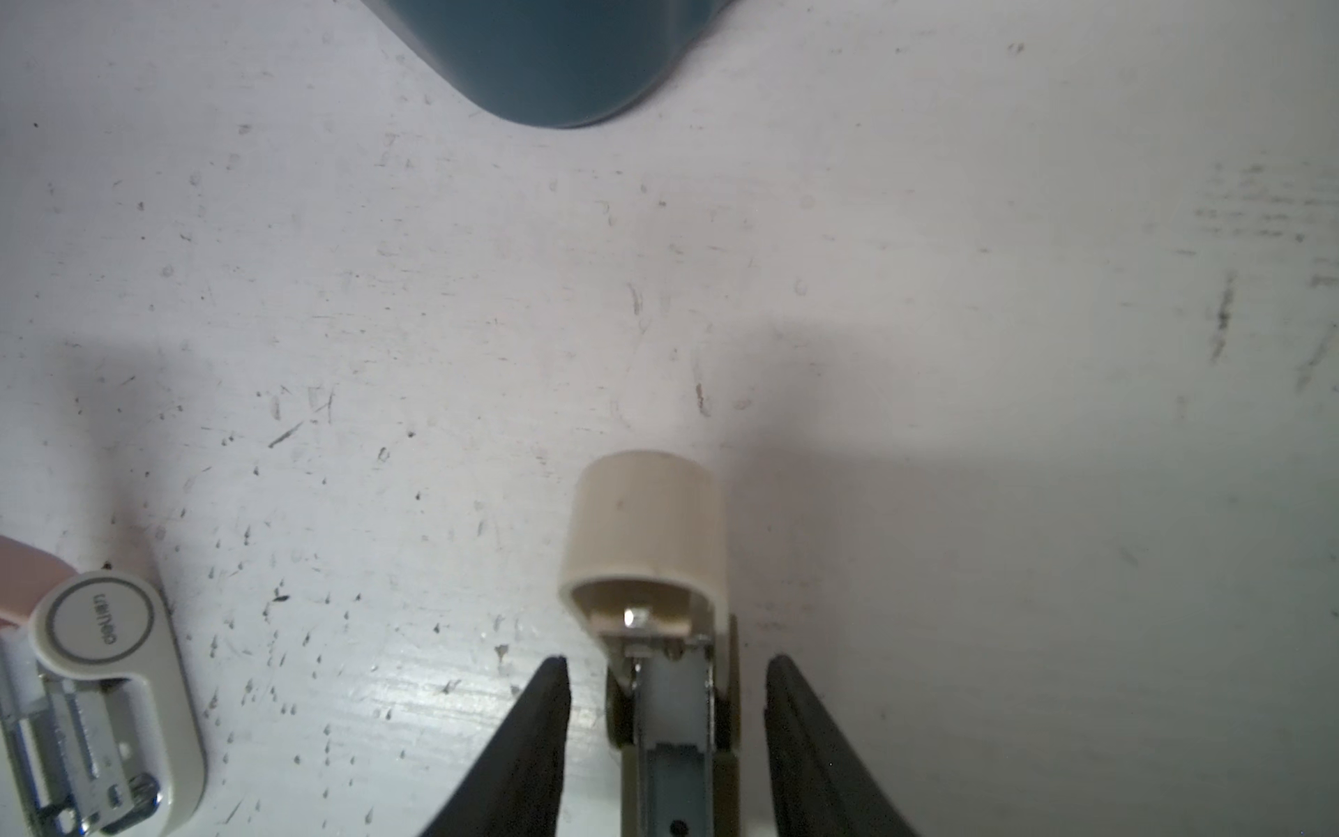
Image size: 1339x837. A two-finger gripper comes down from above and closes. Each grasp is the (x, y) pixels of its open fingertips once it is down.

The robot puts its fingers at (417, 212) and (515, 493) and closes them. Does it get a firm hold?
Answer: No

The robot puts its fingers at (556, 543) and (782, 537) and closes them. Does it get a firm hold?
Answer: Yes

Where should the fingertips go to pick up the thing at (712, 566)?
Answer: [[548, 529], [790, 528]]

